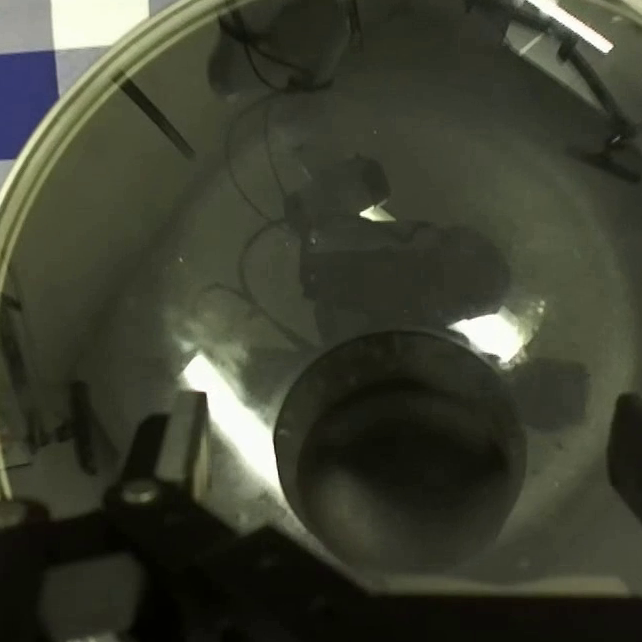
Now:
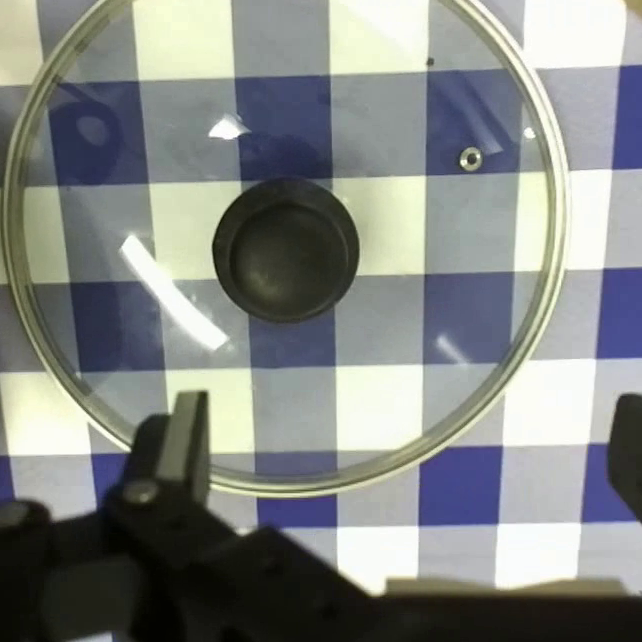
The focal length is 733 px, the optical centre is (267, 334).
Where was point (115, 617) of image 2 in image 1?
on the gripper
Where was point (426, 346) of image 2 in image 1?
out of view
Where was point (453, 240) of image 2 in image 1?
out of view
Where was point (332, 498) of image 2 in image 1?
out of view
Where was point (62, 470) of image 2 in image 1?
out of view
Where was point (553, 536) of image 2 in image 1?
out of view
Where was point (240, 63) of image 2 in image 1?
out of view
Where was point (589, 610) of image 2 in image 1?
on the gripper
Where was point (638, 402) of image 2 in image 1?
on the gripper
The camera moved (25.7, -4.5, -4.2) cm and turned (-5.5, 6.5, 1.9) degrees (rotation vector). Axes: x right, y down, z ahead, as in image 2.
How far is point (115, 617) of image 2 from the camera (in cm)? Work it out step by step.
Match in image 1: it moves with the camera, so can't triangulate
Depth by eye ≈ 11.5 cm
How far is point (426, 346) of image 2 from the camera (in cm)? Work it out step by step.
Match in image 1: out of view, so can't triangulate
Depth by eye ≈ 34.0 cm
